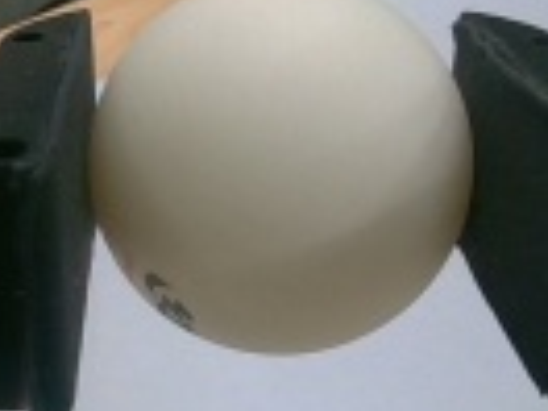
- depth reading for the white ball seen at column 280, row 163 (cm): 9.7
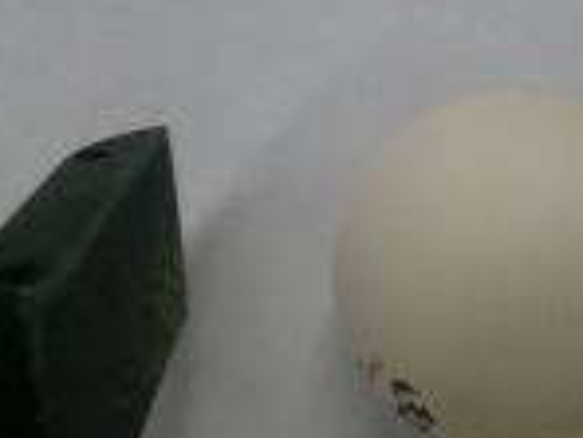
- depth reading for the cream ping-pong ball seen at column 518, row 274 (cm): 7.5
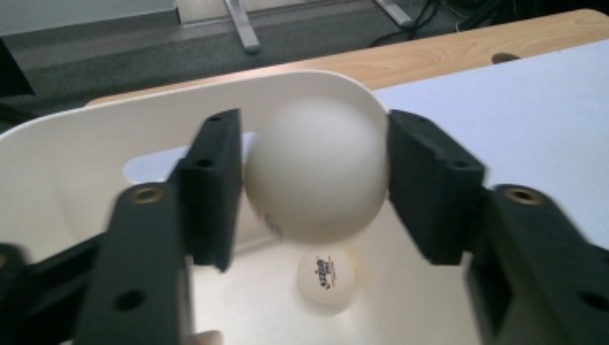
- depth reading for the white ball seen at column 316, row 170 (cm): 9.6
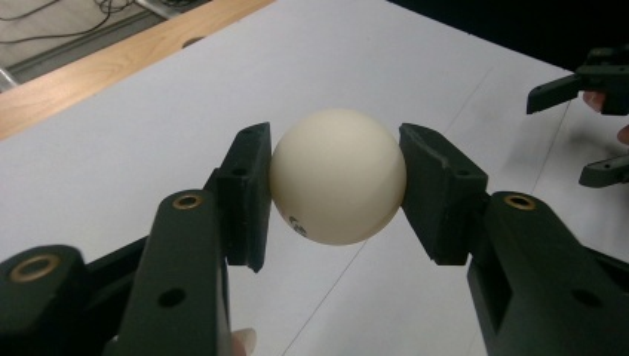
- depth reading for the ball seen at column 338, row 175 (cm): 9.7
